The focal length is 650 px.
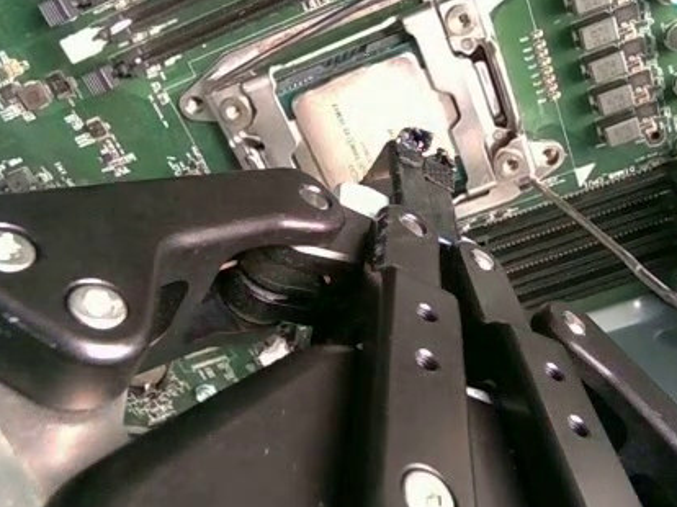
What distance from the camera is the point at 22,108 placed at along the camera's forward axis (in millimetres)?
198

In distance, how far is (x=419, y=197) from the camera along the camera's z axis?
0.14 metres

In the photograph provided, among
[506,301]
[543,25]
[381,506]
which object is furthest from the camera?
[543,25]

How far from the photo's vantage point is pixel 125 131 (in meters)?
0.20

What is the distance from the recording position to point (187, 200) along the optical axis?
98 mm

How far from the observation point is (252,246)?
4.08 inches

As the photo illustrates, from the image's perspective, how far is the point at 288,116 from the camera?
0.619 ft

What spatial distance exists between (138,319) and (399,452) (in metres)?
0.03

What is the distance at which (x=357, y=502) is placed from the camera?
0.215 ft

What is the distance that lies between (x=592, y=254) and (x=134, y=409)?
0.18 meters

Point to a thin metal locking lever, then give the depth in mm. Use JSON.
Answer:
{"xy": [623, 257], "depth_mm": 210}

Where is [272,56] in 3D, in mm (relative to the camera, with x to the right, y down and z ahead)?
(-19, -57, 183)

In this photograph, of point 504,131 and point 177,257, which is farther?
point 504,131

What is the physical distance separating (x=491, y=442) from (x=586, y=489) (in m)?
0.01

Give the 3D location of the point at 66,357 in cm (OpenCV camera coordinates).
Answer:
(-2.8, 1.1, 6.8)

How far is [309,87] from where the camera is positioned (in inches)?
7.22

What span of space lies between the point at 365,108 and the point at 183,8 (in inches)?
2.26

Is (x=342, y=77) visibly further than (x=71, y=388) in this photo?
Yes

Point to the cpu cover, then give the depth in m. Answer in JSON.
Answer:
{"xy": [476, 40], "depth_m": 0.178}
